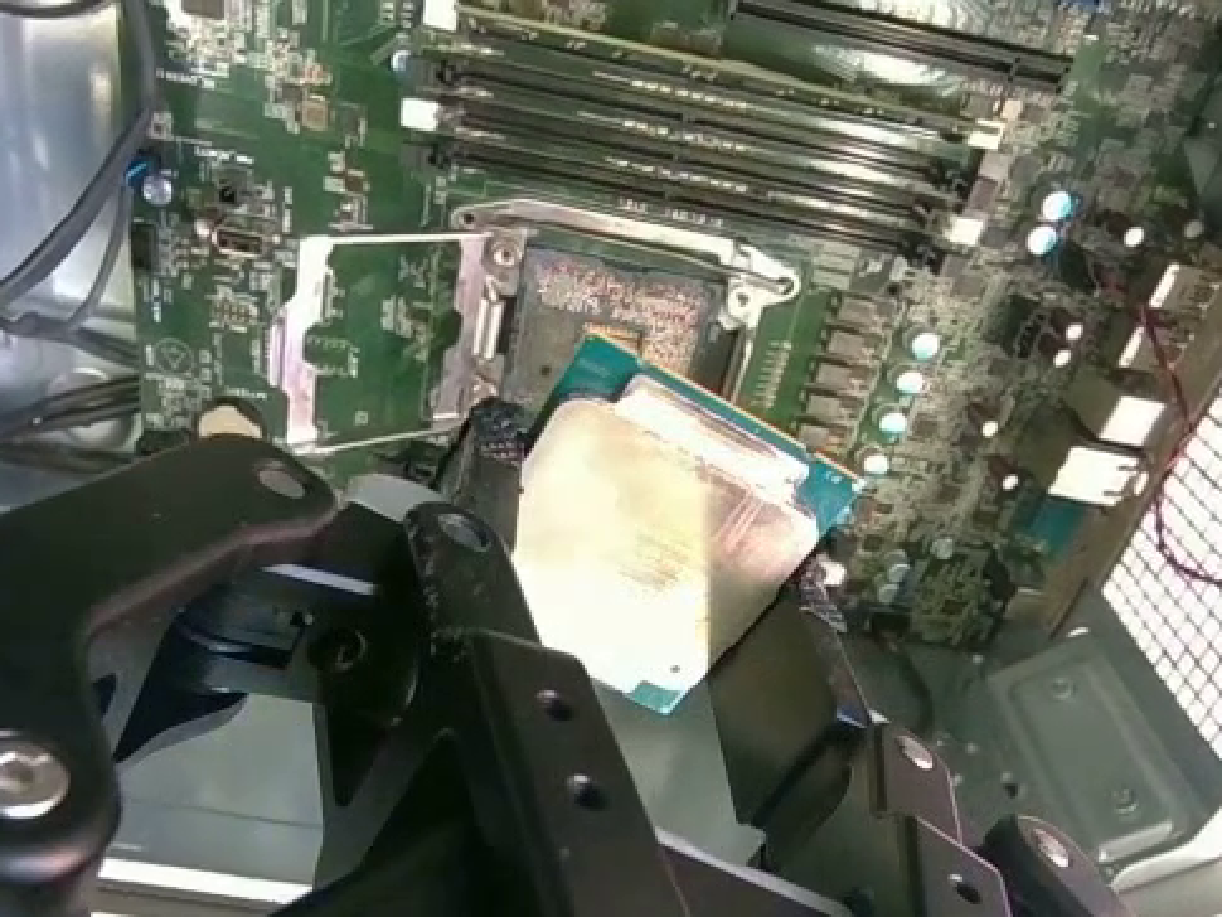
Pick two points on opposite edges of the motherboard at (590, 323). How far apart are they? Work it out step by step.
Actual size ≈ 31.2 cm
Opposite edges: (139, 323), (1203, 323)
Apparent size = 1203 − 139 = 1064 px
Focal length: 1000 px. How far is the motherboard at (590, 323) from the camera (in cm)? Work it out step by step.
Distance = focal length × actual size / apparent size = 1000 × 31.2 / 1064 = 29.3 cm
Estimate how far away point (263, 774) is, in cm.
25.9
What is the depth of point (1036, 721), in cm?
29.5
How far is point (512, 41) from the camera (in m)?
0.25
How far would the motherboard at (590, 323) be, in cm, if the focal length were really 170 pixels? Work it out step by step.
Distance = focal length × actual size / apparent size = 170 × 31.2 / 1064 = 5.0 cm
